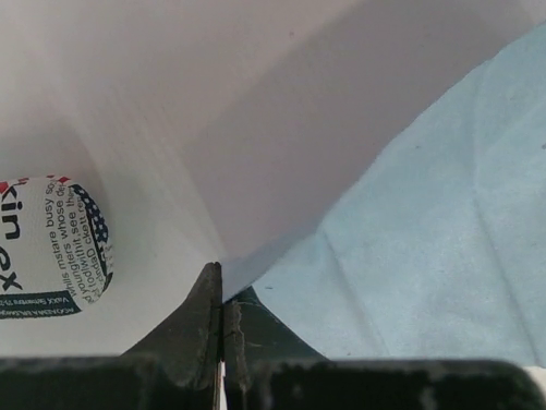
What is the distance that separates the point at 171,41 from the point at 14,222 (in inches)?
3.65

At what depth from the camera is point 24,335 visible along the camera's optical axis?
0.230m

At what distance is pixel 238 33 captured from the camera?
174mm

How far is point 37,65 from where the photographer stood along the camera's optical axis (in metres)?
0.199

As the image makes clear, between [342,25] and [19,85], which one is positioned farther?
[19,85]

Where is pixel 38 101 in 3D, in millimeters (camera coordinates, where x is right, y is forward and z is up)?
(-105, 202, 46)

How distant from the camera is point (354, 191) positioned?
174 mm

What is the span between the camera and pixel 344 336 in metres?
0.185

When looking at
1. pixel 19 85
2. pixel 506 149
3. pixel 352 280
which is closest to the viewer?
pixel 506 149

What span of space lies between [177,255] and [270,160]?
0.192 feet

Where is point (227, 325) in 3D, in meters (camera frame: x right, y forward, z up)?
(-0.009, 0.093, -0.024)

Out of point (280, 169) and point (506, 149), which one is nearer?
point (506, 149)

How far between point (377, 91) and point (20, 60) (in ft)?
0.506

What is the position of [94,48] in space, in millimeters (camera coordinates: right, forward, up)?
(-74, 190, 65)

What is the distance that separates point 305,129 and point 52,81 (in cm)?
11.3

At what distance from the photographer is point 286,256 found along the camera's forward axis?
0.607 ft

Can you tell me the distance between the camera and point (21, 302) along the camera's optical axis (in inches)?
7.32

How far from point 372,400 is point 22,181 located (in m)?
0.182

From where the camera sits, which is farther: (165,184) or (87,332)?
(87,332)

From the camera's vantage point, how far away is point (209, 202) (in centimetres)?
19.0

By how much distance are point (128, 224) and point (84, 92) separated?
5.9 centimetres

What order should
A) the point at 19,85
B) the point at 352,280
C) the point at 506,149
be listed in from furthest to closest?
the point at 19,85 → the point at 352,280 → the point at 506,149

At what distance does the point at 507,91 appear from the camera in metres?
0.154
